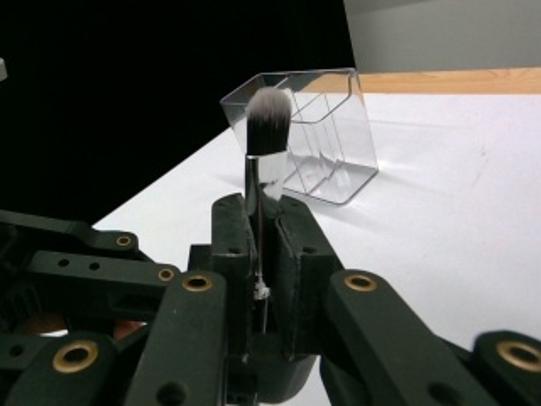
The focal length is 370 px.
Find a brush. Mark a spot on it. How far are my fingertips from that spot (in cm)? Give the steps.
Where the fingertips would meet: at (253, 224), depth: about 11.2 cm
Brush: at (267, 112), depth: about 8.3 cm
Forward = object depth - fingertip depth = 8.3 - 11.2 = -2.9 cm
Right of the fingertips: about 0.1 cm
Down from the fingertips: about -2.7 cm
Total distance = sqrt(forward^2 + right^2 + down^2) = sqrt((-2.9)^2 + 0.1^2 + (-2.7)^2) = 4.0 cm
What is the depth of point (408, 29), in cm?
138.4
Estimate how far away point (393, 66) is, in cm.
152.4
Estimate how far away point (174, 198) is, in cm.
46.6
